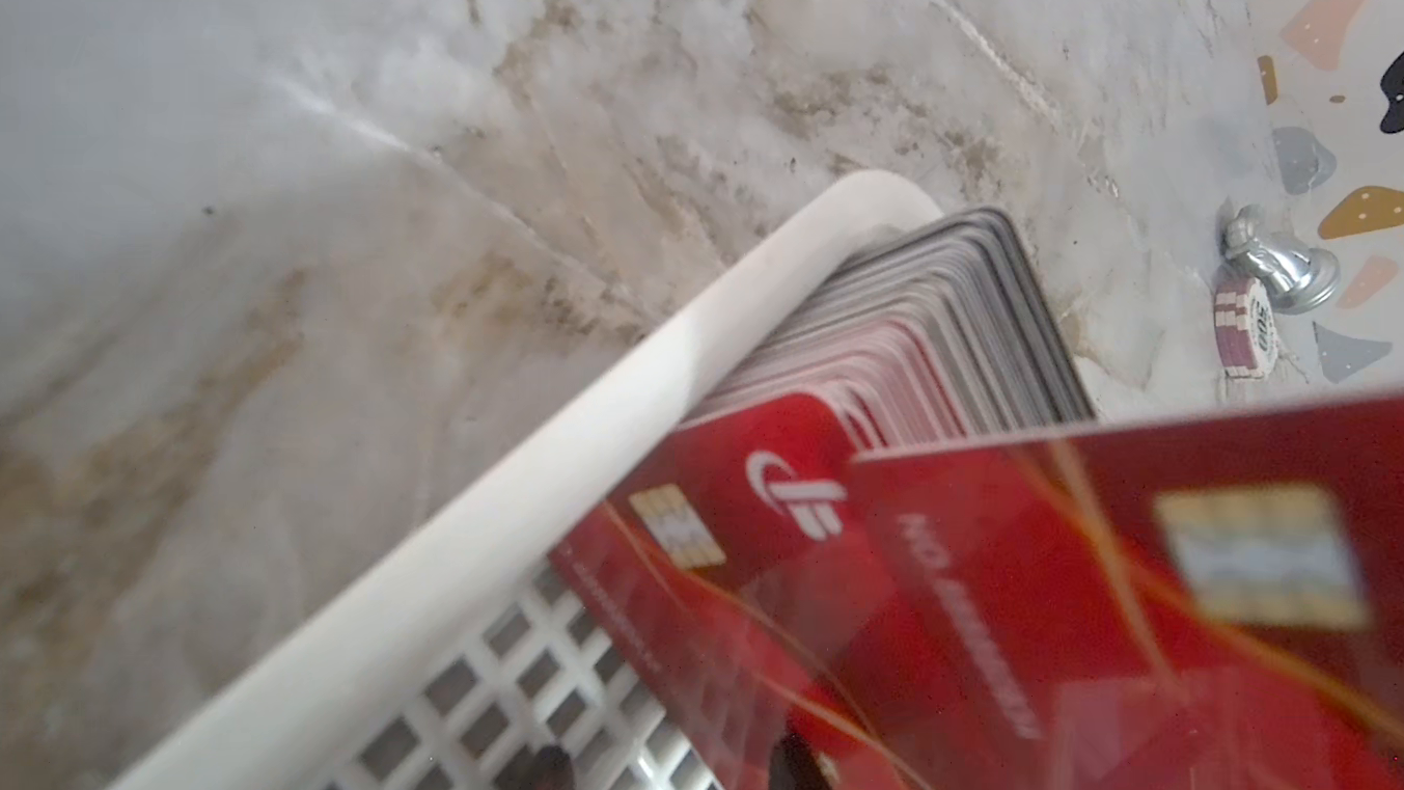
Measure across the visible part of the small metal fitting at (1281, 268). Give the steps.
Real size ≈ 5.5 cm
Endpoints: (1221, 232), (1331, 297)
Size in pixels = √((1331 - 1221)² + (297 - 232)²) = 128 px
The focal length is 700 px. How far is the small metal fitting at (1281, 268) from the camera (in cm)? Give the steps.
Depth = focal length · real size / size in pixels = 700 · 5.5 / 128 = 30.1 cm
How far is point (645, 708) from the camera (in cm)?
10.8
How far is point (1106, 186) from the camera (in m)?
0.233
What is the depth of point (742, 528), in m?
0.075
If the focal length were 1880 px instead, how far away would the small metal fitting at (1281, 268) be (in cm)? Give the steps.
Depth = focal length · real size / size in pixels = 1880 · 5.5 / 128 = 80.8 cm
